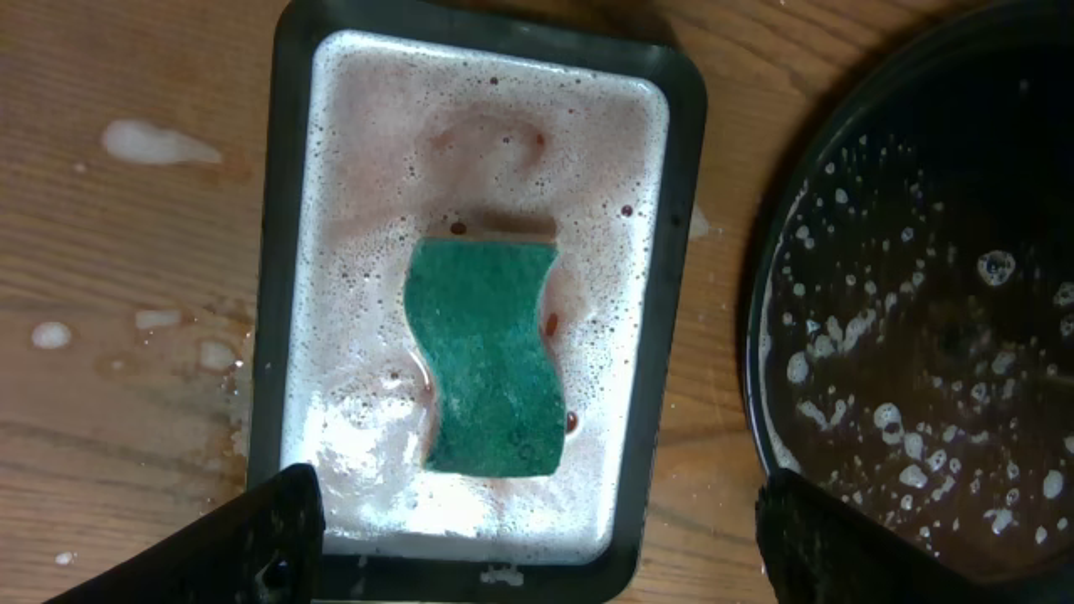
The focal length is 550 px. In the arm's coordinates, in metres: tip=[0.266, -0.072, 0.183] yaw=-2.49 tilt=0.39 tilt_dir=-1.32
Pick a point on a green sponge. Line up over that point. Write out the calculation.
Green sponge: pixel (475, 279)
Going straight down, the gripper lands at: (484, 340)
Offset right in the image ≈ -0.004 m
Offset up in the image ≈ 0.028 m
Image right, in the arm's axes = (cos(yaw), sin(yaw)) = (cos(-2.49), sin(-2.49)) = (-0.795, -0.606)
Image up, in the arm's axes = (-sin(yaw), cos(yaw)) = (0.606, -0.795)
Move = offset right × image right + offset up × image up = -0.004 × (-0.795, -0.606) + 0.028 × (0.606, -0.795) = (0.020, -0.020) m
New position = tip + move = (0.266, -0.072) + (0.020, -0.020) = (0.286, -0.092) m
Length of the move = √(0.020² + (-0.020)²) = 0.028 m
Lined up to begin with (within 0.02 m)? 0.028 ≥ 0.02, so no
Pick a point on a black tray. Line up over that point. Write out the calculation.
Black tray: pixel (390, 577)
Going straight down, the gripper lands at: (484, 340)
Offset right in the image ≈ -0.046 m
Offset up in the image ≈ -0.122 m
Image right, in the arm's axes = (cos(yaw), sin(yaw)) = (cos(-2.49), sin(-2.49)) = (-0.795, -0.606)
Image up, in the arm's axes = (-sin(yaw), cos(yaw)) = (0.606, -0.795)
Move = offset right × image right + offset up × image up = -0.046 × (-0.795, -0.606) + (-0.122) × (0.606, -0.795) = (-0.037, 0.125) m
New position = tip + move = (0.266, -0.072) + (-0.037, 0.125) = (0.229, 0.053) m
Length of the move = √((-0.037)² + 0.125²) = 0.130 m
Lined up to begin with (within 0.02 m)? 0.130 ≥ 0.02, so no
